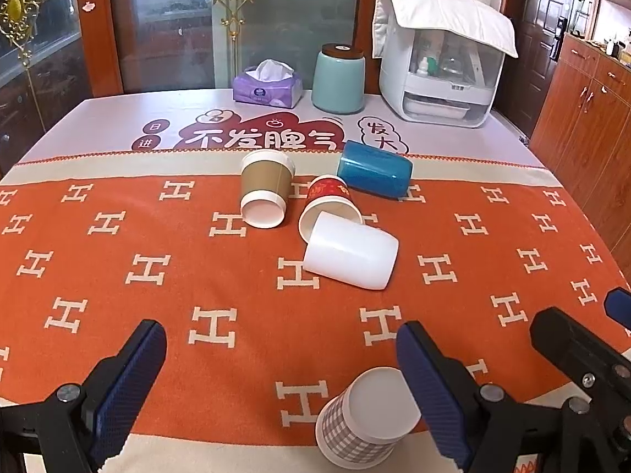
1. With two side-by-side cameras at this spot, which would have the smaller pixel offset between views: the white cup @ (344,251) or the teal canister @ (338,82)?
The teal canister
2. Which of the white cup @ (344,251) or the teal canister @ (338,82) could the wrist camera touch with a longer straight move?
The teal canister
